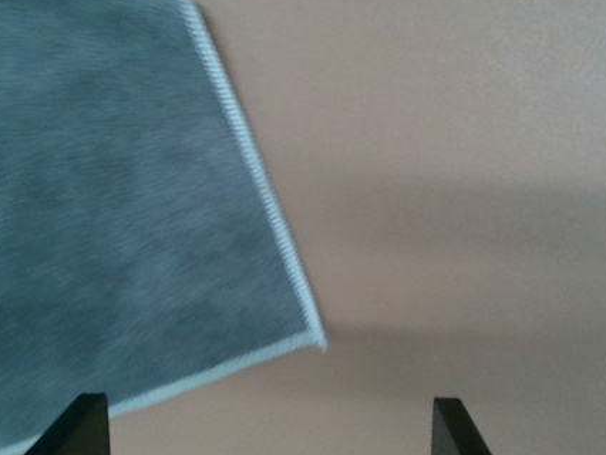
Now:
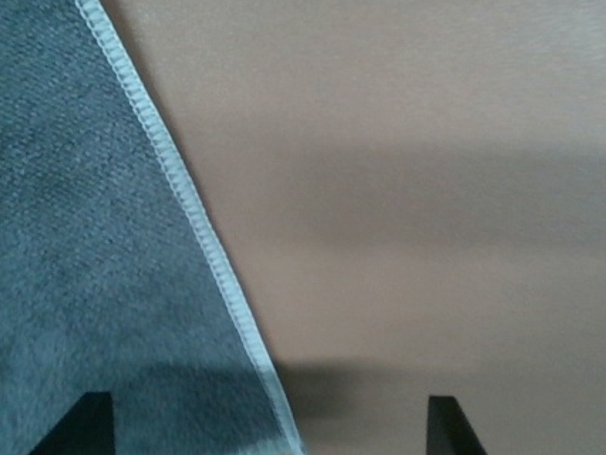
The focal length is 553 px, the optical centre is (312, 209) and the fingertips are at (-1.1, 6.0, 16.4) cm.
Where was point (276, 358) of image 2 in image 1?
[309, 276]
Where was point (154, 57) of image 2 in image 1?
[242, 77]
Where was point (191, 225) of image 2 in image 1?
[257, 185]
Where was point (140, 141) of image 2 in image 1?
[228, 129]
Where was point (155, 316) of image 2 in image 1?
[230, 245]
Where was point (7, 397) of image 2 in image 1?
[129, 297]
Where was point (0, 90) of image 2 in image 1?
[142, 94]
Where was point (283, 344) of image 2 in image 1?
[315, 269]
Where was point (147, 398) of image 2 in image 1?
[220, 302]
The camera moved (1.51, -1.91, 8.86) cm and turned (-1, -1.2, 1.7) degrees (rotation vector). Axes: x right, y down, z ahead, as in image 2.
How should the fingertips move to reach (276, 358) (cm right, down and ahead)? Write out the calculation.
In image 1: (309, 276)
Lens distortion: small
Corrected for the turn = (309, 276) rotated by (1, 1.2, -1.7) degrees = (322, 266)
Parallax in y = 266 - 358 = -92 px
Pixels from centre = 266 - 209 = 57 px
Depth = (focal length * move down - pixels from centre * move ahead) / parallax = (553 * (-1.91) - 57 * 8.86) / (-92) = (-1056.23 - 505.02) / (-92) = -1561.25 / (-92) = 17.0 cm
Right of the camera = (x - centre x) * depth / focal length = (276 - 312) * 17.0 / 553 = -1.1 cm
Down from the camera = (y - centre y) * depth / focal length = (358 - 209) * 17.0 / 553 = 4.6 cm
Offset = (right, down, depth) - fingertips = (-1.1, 4.6, 17.0) - (-1.1, 6.0, 16.4) = (0.0, -1.4, 0.6) cm
Between the fingers? maybe
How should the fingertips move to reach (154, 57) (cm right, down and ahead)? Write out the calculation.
In image 1: (242, 77)
Lens distortion: small
Corrected for the turn = (242, 77) rotated by (1, 1.2, -1.7) degrees = (249, 69)
Parallax in x = 249 - 154 = 95 px
Pixels from centre = 249 - 312 = -63 px
Depth = (focal length * move right - pixels from centre * move ahead) / parallax = (553 * 1.51 - (-63) * 8.86) / 95 = (835.03 - (-558.18)) / 95 = 1393.21 / 95 = 14.7 cm
Right of the camera = (x - centre x) * depth / focal length = (154 - 312) * 14.7 / 553 = -4.2 cm
Down from the camera = (y - centre y) * depth / focal length = (57 - 209) * 14.7 / 553 = -4.0 cm
Offset = (right, down, depth) - fingertips = (-4.2, -4.0, 14.7) - (-1.1, 6.0, 16.4) = (-3.1, -10.0, -1.7) cm
Between the fingers? no
